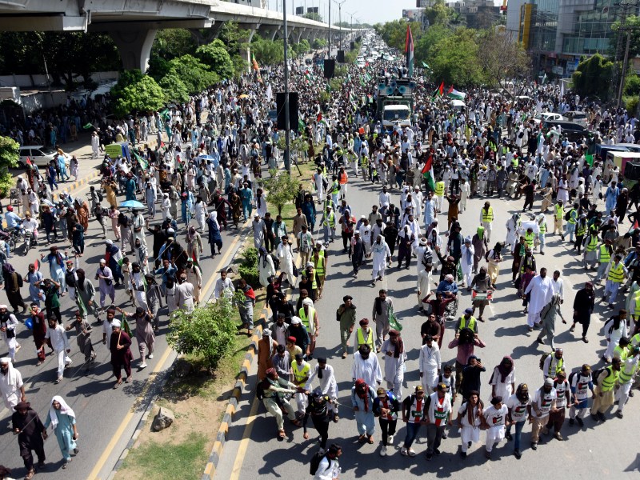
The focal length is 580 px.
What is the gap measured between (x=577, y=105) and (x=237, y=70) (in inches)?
1270

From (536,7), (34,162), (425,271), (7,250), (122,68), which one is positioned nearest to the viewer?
(425,271)

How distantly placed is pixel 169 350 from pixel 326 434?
4.31 m

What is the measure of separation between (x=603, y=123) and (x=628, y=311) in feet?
80.3

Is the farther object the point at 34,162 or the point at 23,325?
the point at 34,162

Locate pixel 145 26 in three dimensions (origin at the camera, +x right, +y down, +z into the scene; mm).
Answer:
(-12609, -15392, 42525)

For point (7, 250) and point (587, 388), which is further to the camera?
point (7, 250)

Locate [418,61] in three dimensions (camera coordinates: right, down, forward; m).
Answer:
(12.87, -23.47, 76.47)

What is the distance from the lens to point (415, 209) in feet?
56.5

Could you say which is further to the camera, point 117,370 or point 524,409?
point 117,370

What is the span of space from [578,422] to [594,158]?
15677mm

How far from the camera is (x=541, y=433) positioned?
8450 mm

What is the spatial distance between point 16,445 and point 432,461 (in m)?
5.98

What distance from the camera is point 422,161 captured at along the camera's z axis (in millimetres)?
22585

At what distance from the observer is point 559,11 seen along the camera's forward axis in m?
66.7

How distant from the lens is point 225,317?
33.5ft

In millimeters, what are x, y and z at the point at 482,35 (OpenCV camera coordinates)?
(16045, -20240, 57546)

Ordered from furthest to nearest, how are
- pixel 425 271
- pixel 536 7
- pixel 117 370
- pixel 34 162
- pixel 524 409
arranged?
1. pixel 536 7
2. pixel 34 162
3. pixel 425 271
4. pixel 117 370
5. pixel 524 409

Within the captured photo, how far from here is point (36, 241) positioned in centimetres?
1755

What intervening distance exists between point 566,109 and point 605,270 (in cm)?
2961

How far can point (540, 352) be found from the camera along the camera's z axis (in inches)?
420

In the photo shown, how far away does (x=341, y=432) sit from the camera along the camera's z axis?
28.3 ft

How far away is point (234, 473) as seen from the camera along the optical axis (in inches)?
313
